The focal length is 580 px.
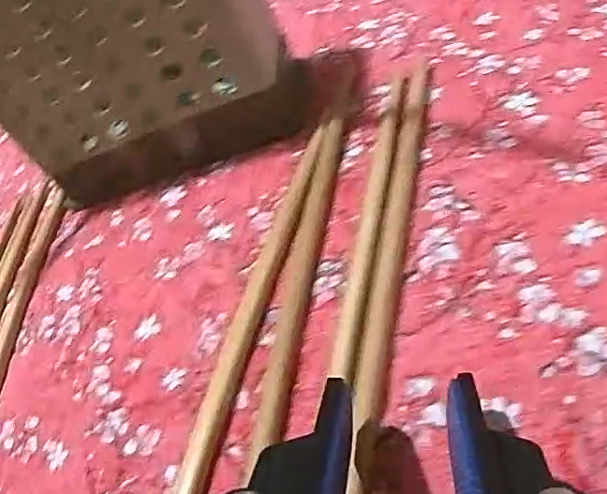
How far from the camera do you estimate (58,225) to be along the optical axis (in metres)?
0.27

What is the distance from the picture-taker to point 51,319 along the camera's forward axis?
227mm

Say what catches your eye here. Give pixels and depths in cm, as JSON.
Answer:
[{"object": "beige perforated utensil holder", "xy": [94, 16], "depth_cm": 19.3}]

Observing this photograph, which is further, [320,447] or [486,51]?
[486,51]

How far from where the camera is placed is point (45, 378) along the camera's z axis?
206mm

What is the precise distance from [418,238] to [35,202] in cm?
22.0

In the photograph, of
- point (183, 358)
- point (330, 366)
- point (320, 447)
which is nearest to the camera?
point (320, 447)

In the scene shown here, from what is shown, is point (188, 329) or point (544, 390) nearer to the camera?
point (544, 390)

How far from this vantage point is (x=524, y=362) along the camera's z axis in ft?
0.44

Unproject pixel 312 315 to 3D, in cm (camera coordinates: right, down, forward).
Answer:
(0.2, 2.0, 17.2)

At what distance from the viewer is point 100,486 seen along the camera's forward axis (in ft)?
0.54

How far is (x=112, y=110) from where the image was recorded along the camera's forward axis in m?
0.23

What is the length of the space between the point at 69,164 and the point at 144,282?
0.264 feet

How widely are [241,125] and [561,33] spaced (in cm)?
13.8

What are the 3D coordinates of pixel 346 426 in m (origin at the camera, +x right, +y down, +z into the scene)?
(0.007, 0.034, 0.106)

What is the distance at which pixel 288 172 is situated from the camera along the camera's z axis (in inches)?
8.65

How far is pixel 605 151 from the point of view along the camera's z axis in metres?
0.16

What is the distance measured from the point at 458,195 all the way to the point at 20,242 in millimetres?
218
